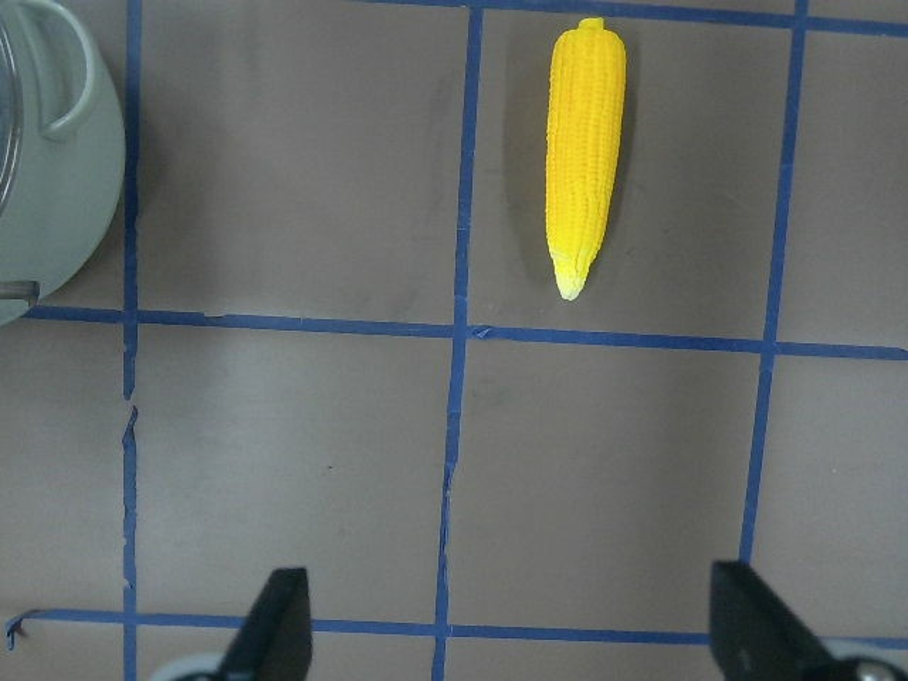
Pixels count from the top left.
**If I'm the end effector, what's the offset to the corn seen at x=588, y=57 from my fingertips?
(A) left: 7.2 centimetres / down: 21.7 centimetres / forward: 29.9 centimetres
(B) right: 7.2 centimetres / up: 21.7 centimetres / forward: 29.9 centimetres
(C) left: 7.2 centimetres / up: 21.7 centimetres / forward: 29.9 centimetres
(D) right: 7.2 centimetres / down: 21.7 centimetres / forward: 29.9 centimetres**
B

**what's the in-plane offset to the pot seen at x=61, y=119 from the tool tip's line
(A) right: 22.7 centimetres / down: 15.7 centimetres
(B) left: 22.7 centimetres / up: 15.7 centimetres
(C) right: 22.7 centimetres / up: 15.7 centimetres
(D) left: 22.7 centimetres / down: 15.7 centimetres**
B

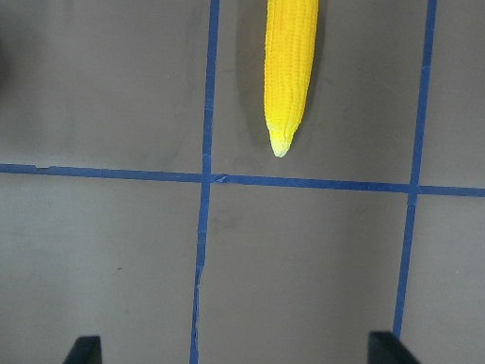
**If I'm the end effector, what's the offset to the corn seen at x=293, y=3 from my fingertips?
(A) right: 7.7 centimetres / down: 20.8 centimetres / forward: 29.3 centimetres
(B) right: 7.7 centimetres / up: 20.8 centimetres / forward: 29.3 centimetres
(C) left: 7.7 centimetres / down: 20.8 centimetres / forward: 29.3 centimetres
(D) left: 7.7 centimetres / up: 20.8 centimetres / forward: 29.3 centimetres**
B

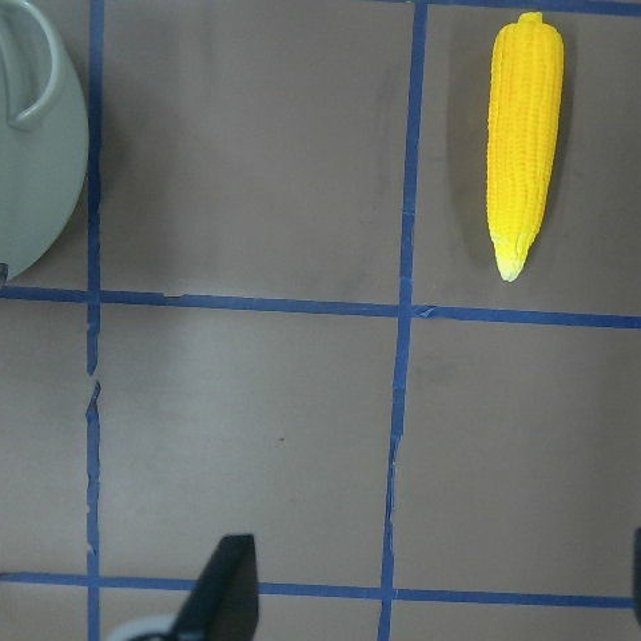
**If I'm the end effector, what's the offset to the corn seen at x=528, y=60 from my fingertips?
(A) right: 7.7 centimetres / down: 21.0 centimetres / forward: 29.3 centimetres
(B) left: 7.7 centimetres / up: 21.0 centimetres / forward: 29.3 centimetres
(C) left: 7.7 centimetres / down: 21.0 centimetres / forward: 29.3 centimetres
(D) right: 7.7 centimetres / up: 21.0 centimetres / forward: 29.3 centimetres**
D

